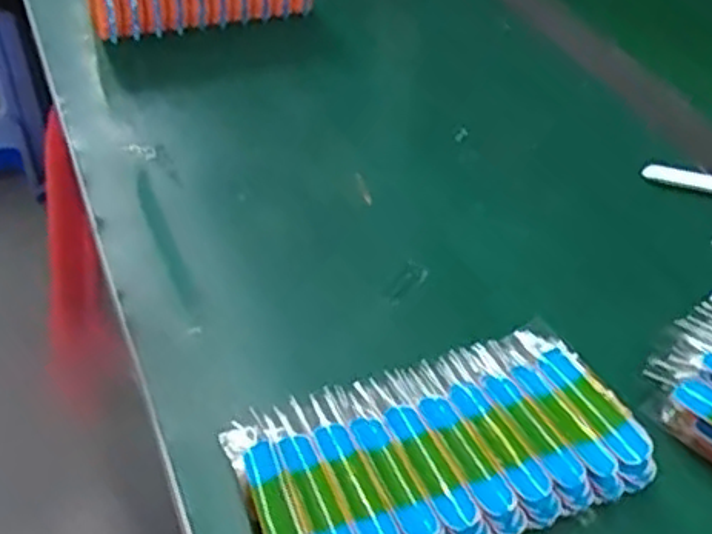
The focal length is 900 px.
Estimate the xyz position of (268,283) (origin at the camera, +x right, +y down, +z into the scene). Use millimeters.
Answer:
(-43, 8, 434)

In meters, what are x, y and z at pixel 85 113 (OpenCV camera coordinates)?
(-0.170, -0.097, 0.559)

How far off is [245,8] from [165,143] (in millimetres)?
159

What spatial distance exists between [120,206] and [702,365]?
0.304 metres

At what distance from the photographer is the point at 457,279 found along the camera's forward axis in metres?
0.455

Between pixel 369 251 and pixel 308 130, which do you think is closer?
pixel 369 251

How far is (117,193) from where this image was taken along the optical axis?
1.624ft

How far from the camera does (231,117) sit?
22.10 inches

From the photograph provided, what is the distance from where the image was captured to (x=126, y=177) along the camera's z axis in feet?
1.662

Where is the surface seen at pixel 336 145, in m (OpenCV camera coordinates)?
(-0.012, -0.072, 0.531)

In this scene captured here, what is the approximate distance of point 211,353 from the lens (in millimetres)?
403

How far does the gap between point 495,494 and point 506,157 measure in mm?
247

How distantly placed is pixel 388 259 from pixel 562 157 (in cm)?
14.6

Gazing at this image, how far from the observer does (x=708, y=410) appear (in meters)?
0.365

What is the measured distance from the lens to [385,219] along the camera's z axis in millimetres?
479

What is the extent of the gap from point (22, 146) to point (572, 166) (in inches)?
44.65

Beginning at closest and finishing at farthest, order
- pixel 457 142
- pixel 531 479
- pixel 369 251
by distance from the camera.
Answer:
pixel 531 479 < pixel 369 251 < pixel 457 142

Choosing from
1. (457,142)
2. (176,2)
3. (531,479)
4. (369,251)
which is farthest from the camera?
(176,2)

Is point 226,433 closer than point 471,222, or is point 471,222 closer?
point 226,433

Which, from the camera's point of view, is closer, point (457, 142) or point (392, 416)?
point (392, 416)

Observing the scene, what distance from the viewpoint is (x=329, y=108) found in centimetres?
56.8

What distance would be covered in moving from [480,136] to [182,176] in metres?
0.182

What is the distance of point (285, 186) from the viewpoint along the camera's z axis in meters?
0.499
